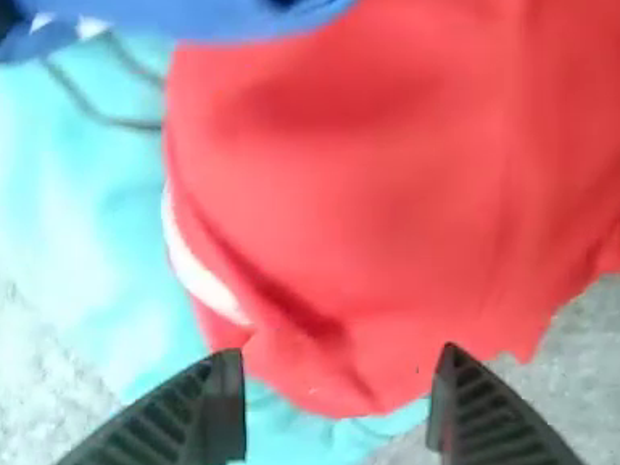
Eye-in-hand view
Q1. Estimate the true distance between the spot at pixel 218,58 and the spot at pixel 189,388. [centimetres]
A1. 8.1

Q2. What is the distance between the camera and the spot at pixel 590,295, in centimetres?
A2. 23.2

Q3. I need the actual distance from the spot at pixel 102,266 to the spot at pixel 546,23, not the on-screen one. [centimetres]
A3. 13.2

